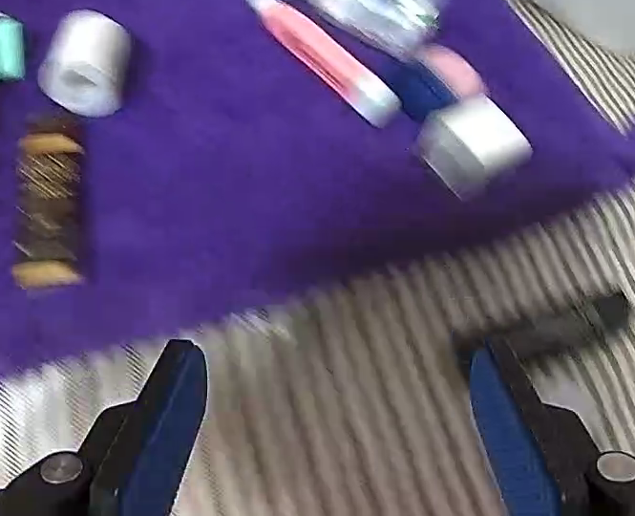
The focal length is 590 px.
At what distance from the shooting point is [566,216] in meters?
0.246

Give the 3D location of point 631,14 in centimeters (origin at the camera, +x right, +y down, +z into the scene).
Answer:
(18.9, -14.3, 29.3)

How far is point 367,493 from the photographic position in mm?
178

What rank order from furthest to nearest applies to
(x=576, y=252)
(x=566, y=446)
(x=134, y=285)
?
(x=576, y=252) → (x=134, y=285) → (x=566, y=446)

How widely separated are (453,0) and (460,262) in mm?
146

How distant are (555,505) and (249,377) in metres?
0.131

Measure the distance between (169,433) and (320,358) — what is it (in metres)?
0.106

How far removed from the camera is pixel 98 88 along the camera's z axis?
216 mm

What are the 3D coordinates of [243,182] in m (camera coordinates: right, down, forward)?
(-0.029, -0.028, 0.223)

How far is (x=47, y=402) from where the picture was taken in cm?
17.4

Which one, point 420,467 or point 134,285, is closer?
point 134,285

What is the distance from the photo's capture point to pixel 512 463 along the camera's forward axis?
0.091 metres

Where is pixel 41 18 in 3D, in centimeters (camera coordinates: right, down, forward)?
(-13.7, -11.4, 24.8)

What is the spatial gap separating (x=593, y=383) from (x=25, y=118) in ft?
0.832

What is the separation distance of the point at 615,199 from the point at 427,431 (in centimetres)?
15.2

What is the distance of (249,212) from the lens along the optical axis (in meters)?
0.216

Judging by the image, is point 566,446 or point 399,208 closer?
point 566,446

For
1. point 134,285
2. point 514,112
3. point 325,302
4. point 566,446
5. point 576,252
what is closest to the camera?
point 566,446

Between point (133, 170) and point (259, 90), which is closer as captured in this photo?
point (133, 170)

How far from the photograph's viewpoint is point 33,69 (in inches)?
9.14

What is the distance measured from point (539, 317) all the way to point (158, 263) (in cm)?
14.0

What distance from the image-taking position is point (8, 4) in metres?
0.245

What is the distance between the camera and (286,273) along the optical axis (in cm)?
18.1
